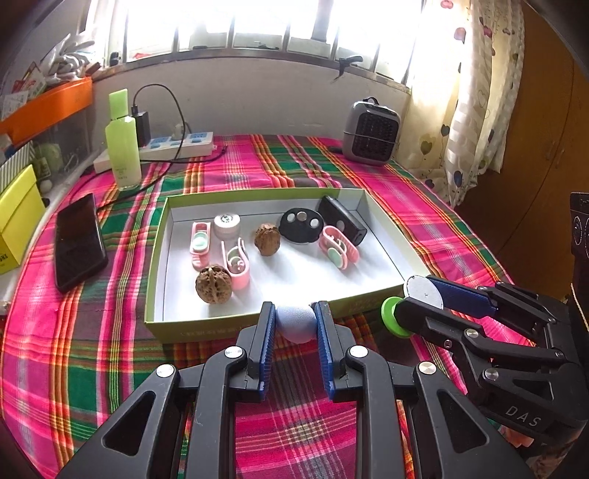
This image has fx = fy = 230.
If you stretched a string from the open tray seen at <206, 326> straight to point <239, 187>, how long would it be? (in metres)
0.22 metres.
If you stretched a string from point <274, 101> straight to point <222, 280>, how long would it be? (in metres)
0.54 metres.
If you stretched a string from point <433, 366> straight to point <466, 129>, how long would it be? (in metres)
0.66 metres.
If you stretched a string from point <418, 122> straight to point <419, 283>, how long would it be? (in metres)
0.70 metres.
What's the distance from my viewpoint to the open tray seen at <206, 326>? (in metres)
0.13 metres.
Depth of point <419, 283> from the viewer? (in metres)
0.13 metres.
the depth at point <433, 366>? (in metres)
0.06 metres.
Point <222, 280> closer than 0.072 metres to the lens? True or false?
False.
